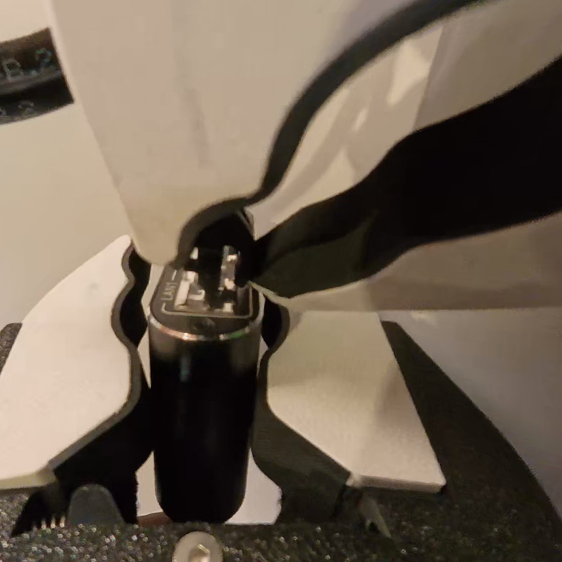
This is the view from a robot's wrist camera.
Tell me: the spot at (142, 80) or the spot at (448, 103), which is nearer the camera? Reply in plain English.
Between the spot at (142, 80) and the spot at (448, 103), the one more in the foreground is the spot at (142, 80).

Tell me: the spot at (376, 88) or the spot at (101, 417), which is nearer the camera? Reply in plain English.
Between the spot at (376, 88) and the spot at (101, 417), the one more in the foreground is the spot at (101, 417).

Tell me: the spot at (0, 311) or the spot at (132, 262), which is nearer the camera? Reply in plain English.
Between the spot at (0, 311) and the spot at (132, 262), the one more in the foreground is the spot at (132, 262).

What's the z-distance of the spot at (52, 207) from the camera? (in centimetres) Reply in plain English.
The camera sees the spot at (52, 207) at a depth of 20.5 cm.

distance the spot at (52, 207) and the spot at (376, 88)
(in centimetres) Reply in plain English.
Between the spot at (52, 207) and the spot at (376, 88), the distance is 16.8 cm.

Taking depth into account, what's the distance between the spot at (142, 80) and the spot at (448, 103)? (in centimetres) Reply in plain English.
Measured in 3D, the distance from the spot at (142, 80) to the spot at (448, 103) is 8.1 cm.

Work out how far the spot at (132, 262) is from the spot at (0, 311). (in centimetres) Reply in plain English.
The actual distance between the spot at (132, 262) and the spot at (0, 311) is close to 19.4 cm.

